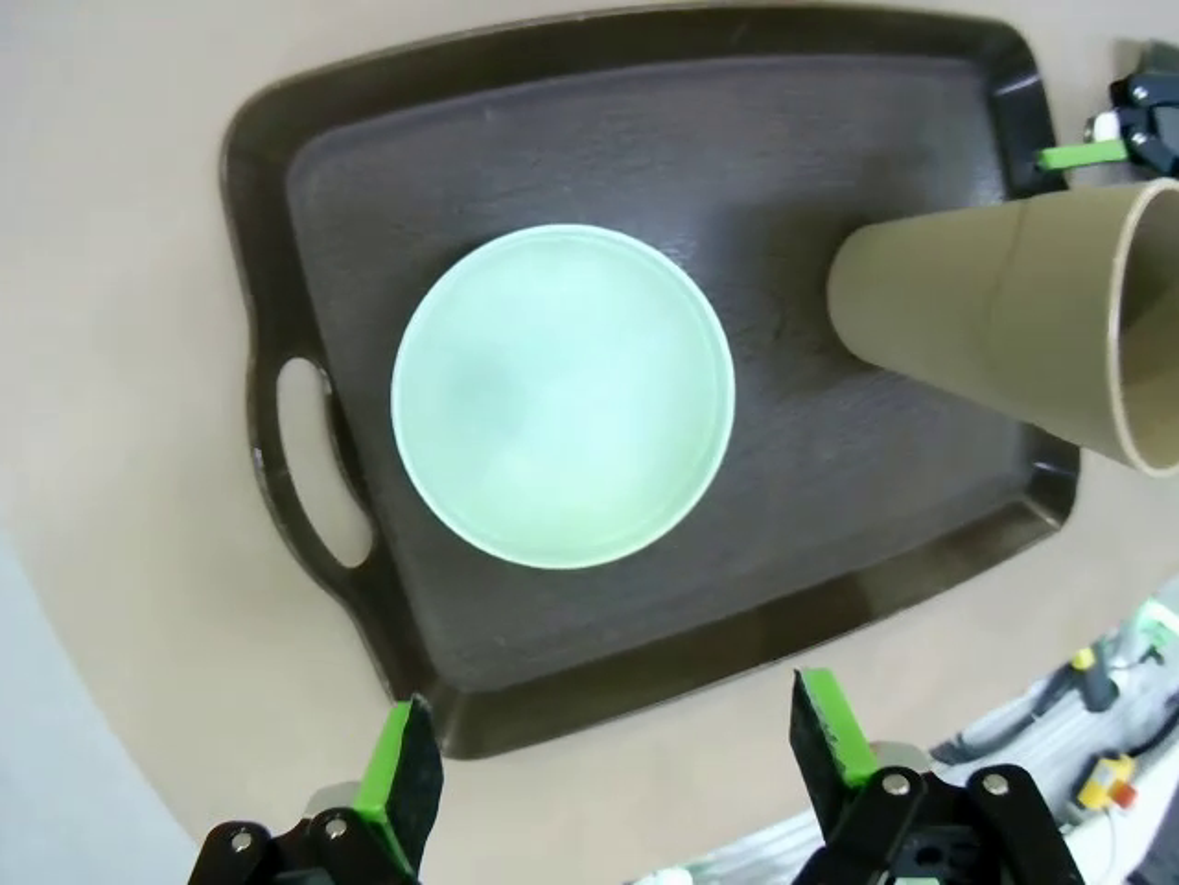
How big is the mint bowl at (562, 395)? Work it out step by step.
True size ≈ 12.7 cm
Edge pixels: (562, 225), (562, 568)
Size in pixels = 568 − 225 = 343 px
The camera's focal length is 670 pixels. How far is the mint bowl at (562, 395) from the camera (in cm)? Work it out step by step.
Distance from the camera = focal length × true size / size in pixels = 670 × 12.7 / 343 = 24.8 cm
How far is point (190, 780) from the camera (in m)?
0.269
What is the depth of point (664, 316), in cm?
24.8
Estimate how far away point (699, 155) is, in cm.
26.1
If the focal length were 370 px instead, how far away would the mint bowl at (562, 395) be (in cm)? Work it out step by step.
Distance from the camera = focal length × true size / size in pixels = 370 × 12.7 / 343 = 13.7 cm
